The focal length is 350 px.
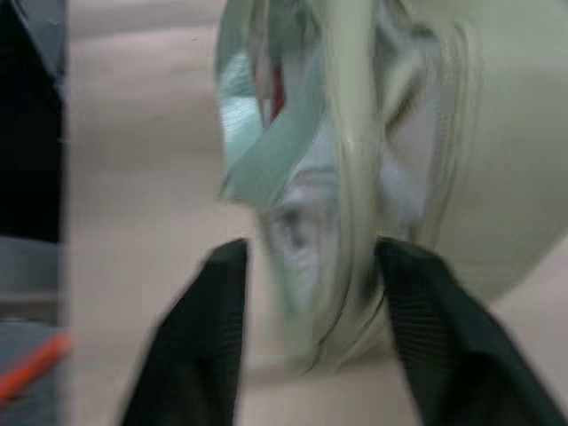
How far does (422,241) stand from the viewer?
10.3 cm

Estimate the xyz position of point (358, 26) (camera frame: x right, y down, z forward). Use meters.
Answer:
(0.021, -0.050, 0.092)

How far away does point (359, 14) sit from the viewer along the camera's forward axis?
0.092 m

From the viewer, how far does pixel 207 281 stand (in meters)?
0.074

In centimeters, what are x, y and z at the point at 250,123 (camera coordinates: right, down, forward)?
(-1.7, -5.2, 20.6)

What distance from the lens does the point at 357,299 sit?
0.092 metres

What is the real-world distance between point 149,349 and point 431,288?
0.056 m

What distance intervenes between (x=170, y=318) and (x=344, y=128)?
57 mm

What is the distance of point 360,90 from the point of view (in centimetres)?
8.7

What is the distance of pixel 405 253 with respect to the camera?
8.0 cm

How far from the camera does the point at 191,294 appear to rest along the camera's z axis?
7.2cm

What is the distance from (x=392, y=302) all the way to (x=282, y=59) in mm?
130

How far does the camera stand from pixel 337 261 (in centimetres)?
9.1

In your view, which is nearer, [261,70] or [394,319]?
[394,319]

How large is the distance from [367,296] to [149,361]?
56 millimetres

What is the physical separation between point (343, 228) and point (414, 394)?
40 mm

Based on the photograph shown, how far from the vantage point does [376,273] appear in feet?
0.294

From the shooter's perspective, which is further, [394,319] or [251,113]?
[251,113]

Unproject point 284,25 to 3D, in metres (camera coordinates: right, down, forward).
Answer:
(0.002, -0.089, 0.165)
